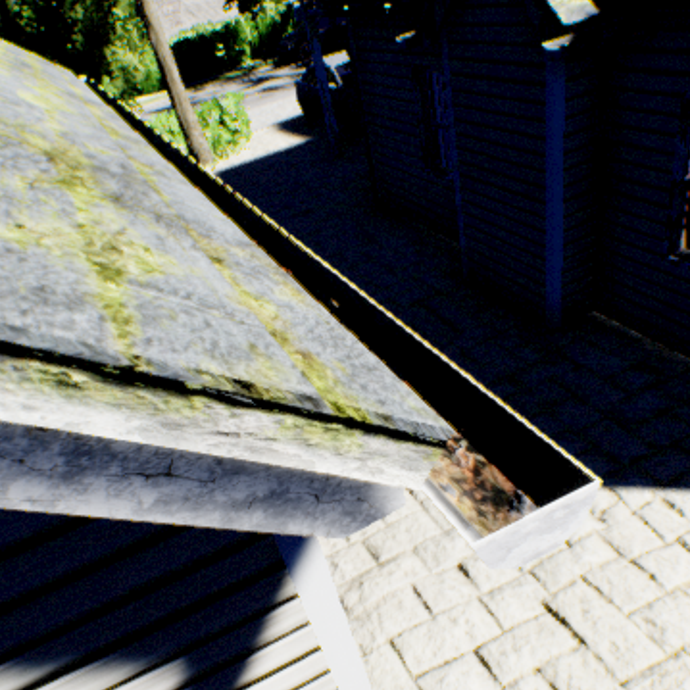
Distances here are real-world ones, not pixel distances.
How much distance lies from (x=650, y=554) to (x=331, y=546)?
105 inches

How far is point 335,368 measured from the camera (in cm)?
121

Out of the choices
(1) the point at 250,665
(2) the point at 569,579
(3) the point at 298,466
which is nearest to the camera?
(3) the point at 298,466

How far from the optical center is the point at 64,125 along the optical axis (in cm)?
310

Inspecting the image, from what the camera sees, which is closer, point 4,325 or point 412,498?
point 4,325

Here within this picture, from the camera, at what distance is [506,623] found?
4.40m

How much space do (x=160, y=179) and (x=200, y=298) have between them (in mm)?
1704

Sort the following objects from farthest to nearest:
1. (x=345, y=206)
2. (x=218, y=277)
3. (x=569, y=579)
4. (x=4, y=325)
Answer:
(x=345, y=206)
(x=569, y=579)
(x=218, y=277)
(x=4, y=325)

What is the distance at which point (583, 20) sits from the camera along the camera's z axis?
5914mm

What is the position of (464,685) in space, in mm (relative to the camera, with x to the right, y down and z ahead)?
(852, 2435, 4044)

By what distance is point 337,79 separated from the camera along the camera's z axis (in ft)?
59.1

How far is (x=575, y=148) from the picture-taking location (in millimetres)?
6874

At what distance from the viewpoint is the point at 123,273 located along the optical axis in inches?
46.9

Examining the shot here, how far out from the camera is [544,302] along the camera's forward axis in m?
7.77

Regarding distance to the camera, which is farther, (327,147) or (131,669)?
(327,147)

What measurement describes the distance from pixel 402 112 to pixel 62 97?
22.9ft

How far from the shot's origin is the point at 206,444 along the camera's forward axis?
95 centimetres

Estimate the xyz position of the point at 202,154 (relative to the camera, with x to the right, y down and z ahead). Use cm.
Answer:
(-409, -523, 1882)

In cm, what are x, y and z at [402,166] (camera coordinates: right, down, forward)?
(101, -300, 1147)

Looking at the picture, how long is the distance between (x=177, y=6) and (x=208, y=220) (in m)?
39.4

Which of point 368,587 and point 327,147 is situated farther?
point 327,147

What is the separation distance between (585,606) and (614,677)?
1.92 feet

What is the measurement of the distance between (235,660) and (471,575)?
3.26 metres
